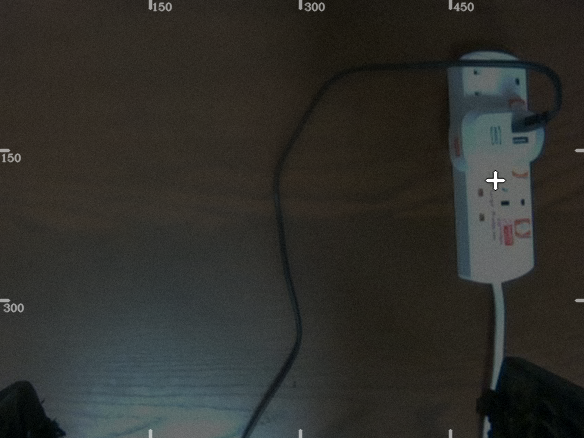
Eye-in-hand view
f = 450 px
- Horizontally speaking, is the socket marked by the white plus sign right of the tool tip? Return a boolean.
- true
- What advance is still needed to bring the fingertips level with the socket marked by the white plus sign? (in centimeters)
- 31.6 cm
